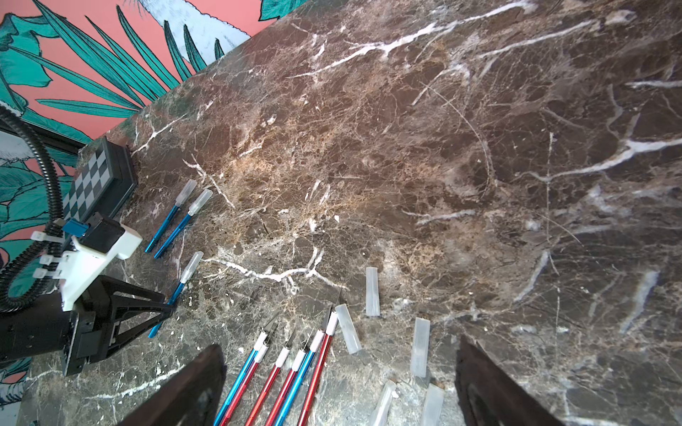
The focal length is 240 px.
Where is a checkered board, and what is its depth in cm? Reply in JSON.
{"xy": [96, 176], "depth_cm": 46.9}
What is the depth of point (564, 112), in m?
0.191
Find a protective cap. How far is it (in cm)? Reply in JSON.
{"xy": [190, 268], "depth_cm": 34.2}
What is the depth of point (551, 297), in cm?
17.2
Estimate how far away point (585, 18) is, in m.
0.197
